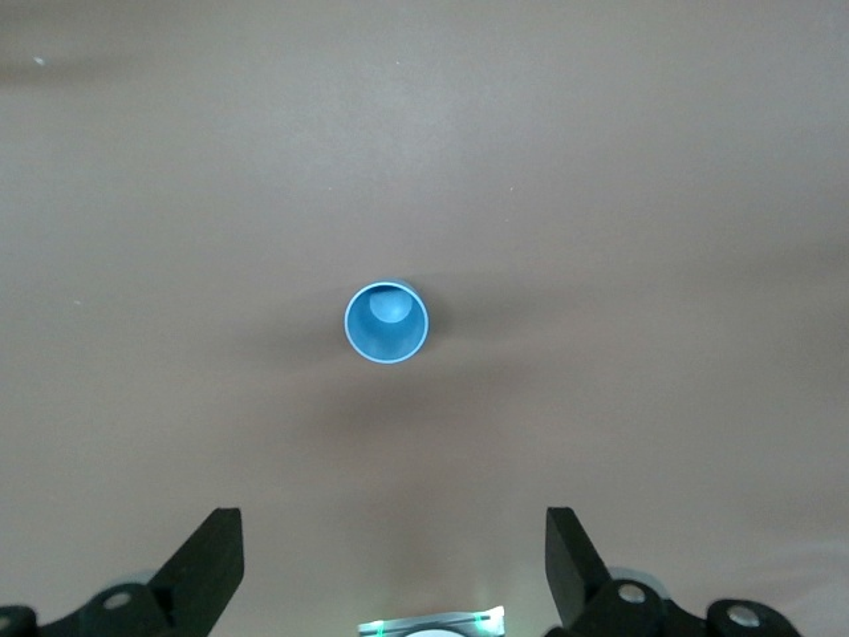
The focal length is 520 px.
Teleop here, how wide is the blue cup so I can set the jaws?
Approx. 8.6 cm

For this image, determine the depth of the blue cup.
Approx. 59.0 cm

